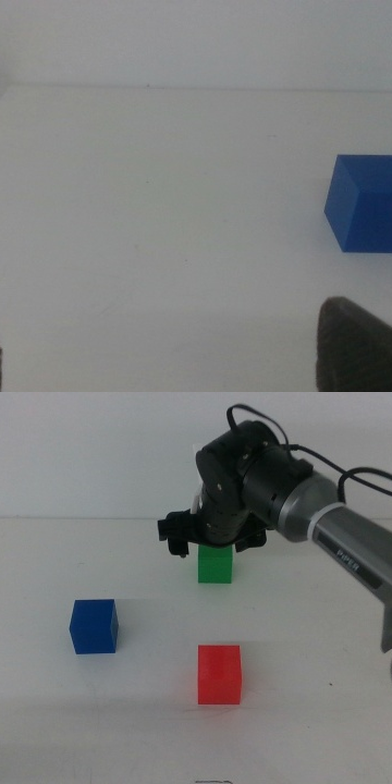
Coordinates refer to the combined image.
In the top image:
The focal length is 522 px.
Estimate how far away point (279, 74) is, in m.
0.605
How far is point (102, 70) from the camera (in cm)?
61.6
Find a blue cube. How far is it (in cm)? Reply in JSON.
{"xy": [378, 202], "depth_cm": 33.7}
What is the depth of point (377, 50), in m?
0.582
